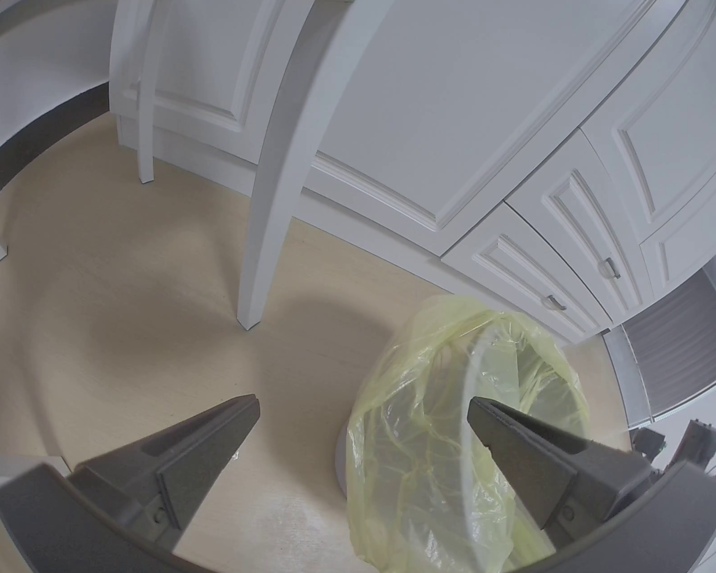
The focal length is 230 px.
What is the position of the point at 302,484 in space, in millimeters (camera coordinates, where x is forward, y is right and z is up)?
(233, -71, -248)

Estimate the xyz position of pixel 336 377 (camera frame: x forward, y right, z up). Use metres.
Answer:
(0.337, -0.033, -0.137)

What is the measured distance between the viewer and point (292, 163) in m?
0.130

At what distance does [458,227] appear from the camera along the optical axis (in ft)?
1.381

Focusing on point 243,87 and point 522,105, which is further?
point 243,87

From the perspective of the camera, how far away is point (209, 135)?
326 millimetres

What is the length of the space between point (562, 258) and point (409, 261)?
36.3 cm

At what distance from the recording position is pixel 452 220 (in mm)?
413

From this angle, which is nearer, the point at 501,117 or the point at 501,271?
the point at 501,117

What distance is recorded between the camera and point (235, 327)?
30.5cm

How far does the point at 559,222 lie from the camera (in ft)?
1.168

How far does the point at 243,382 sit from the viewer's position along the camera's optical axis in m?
0.273

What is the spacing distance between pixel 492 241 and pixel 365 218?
262 millimetres

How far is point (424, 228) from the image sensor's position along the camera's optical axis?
43.6cm

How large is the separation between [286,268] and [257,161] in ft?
0.654

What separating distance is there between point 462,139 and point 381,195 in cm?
16.5

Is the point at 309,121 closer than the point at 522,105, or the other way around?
the point at 309,121

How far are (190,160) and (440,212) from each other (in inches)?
20.05

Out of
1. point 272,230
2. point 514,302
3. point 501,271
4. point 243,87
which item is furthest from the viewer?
point 514,302

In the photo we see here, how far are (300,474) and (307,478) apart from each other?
0.036 ft

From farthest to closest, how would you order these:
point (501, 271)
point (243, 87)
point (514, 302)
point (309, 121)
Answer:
point (514, 302) → point (501, 271) → point (243, 87) → point (309, 121)

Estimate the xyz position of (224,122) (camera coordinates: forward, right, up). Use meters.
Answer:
(0.309, -0.227, 0.276)

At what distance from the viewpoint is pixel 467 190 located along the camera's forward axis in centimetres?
36.0
